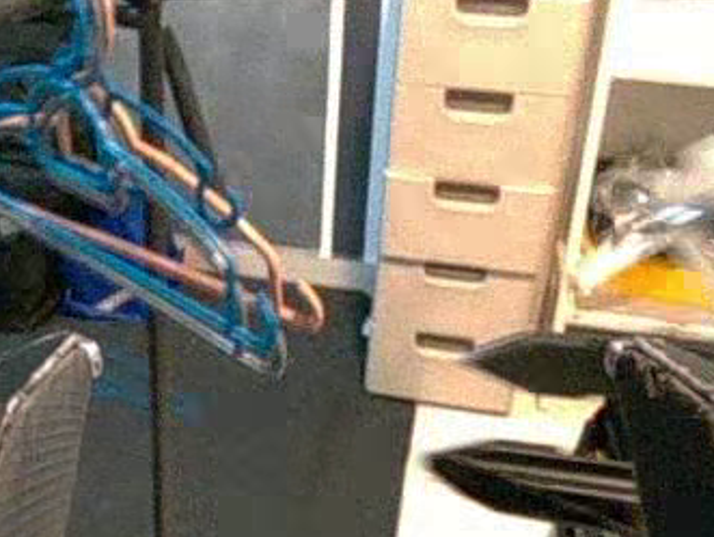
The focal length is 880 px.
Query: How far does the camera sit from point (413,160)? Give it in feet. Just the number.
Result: 4.4
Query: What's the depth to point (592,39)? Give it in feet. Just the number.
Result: 4.3
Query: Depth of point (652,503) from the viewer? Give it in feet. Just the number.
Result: 0.3
